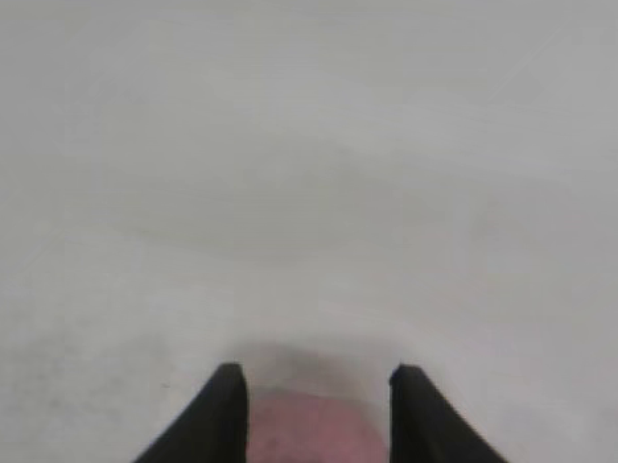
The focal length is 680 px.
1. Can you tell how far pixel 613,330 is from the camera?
About 9.6 inches
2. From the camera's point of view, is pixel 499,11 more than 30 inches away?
No
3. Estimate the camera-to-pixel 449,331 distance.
About 9.7 inches
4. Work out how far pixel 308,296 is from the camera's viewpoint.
About 9.9 inches
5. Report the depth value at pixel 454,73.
About 10.9 inches
